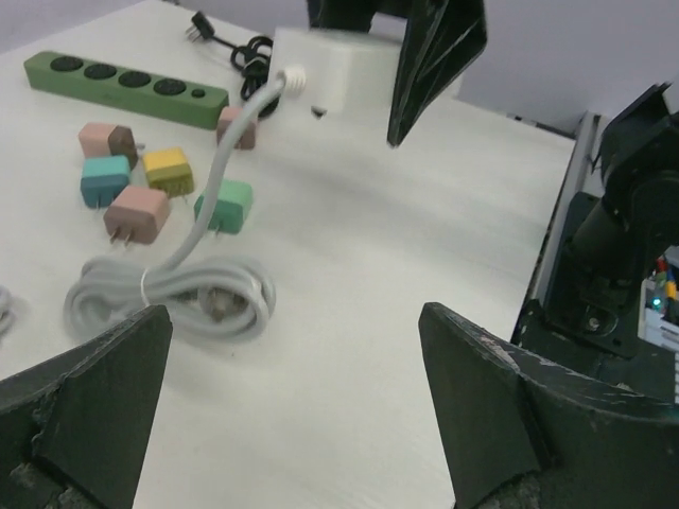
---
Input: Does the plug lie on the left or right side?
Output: Left
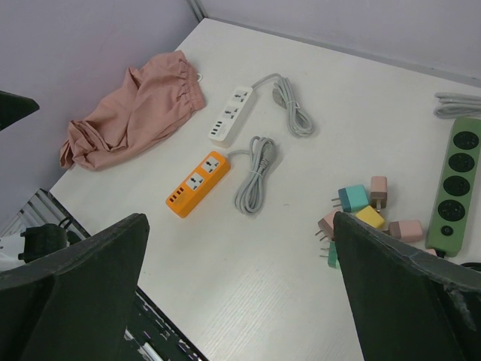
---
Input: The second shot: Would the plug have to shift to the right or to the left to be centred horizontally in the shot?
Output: Left
